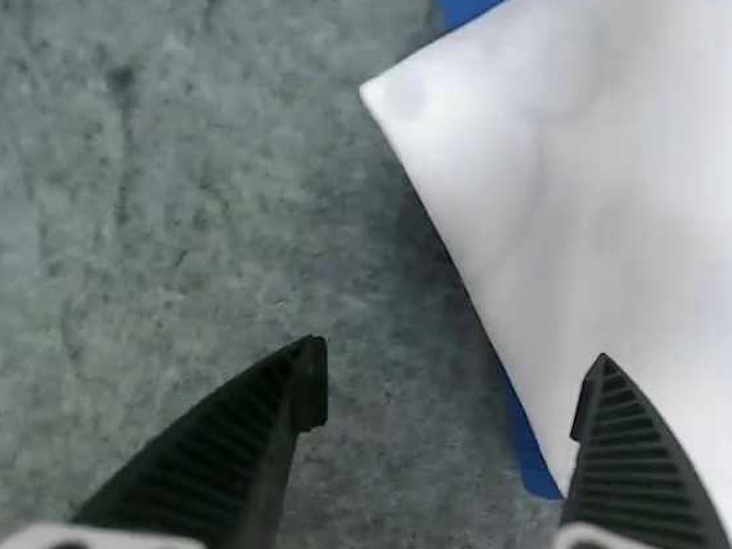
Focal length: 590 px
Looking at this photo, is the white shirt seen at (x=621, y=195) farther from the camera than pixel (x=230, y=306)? No
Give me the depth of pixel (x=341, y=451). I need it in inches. 7.7 in
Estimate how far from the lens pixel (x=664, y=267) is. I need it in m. 0.156 m
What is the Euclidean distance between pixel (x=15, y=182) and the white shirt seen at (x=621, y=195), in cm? 16.7 cm
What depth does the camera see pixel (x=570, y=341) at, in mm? 160 mm
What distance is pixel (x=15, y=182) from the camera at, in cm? 16.8 cm
